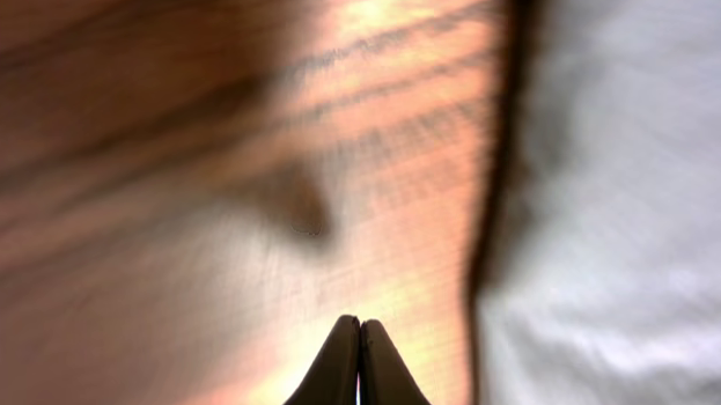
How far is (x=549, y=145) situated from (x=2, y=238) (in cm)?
13.3

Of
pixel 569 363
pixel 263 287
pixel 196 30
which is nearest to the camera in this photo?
pixel 196 30

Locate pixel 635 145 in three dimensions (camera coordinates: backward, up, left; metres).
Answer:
(-0.110, 0.017, -0.082)

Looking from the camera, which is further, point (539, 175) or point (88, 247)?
point (539, 175)

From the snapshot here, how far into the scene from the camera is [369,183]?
0.097 meters

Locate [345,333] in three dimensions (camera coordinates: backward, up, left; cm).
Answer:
(-8.0, -2.8, 0.3)

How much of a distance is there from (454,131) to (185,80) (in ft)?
0.205

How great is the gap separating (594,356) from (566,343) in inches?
0.92

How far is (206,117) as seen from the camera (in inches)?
3.04

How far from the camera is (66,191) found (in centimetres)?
7.7

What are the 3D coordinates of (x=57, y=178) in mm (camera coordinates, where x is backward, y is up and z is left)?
(-76, 5, 61)

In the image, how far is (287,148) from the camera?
0.086 m

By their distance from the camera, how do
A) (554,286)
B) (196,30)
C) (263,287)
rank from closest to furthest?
(196,30) < (263,287) < (554,286)

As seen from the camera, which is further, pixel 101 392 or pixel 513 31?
pixel 101 392

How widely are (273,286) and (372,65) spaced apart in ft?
0.216

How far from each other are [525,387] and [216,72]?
179 mm

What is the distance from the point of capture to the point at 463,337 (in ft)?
0.493

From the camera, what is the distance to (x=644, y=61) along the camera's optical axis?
9.7cm

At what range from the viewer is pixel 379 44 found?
79 mm

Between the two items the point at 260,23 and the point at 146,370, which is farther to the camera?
the point at 146,370

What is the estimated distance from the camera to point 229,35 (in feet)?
0.231

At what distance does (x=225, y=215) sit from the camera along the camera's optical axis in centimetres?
9.1

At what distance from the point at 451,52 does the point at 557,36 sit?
0.027 meters
